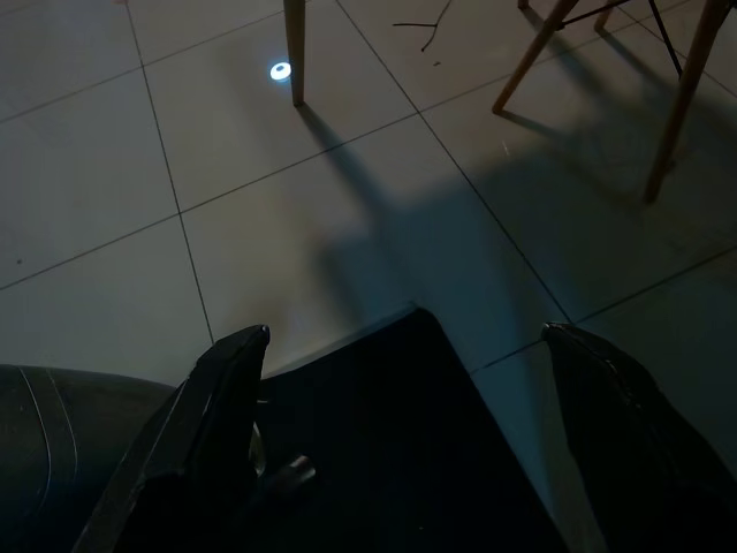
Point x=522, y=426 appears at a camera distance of 712 mm.
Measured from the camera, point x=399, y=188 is 1001 mm away.
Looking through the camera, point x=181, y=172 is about 1110 mm away.
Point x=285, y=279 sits 898 mm from the camera.
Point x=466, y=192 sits 961 mm from the camera.
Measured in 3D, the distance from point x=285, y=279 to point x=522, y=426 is 492 mm.
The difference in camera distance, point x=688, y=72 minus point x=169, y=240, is -248 mm.
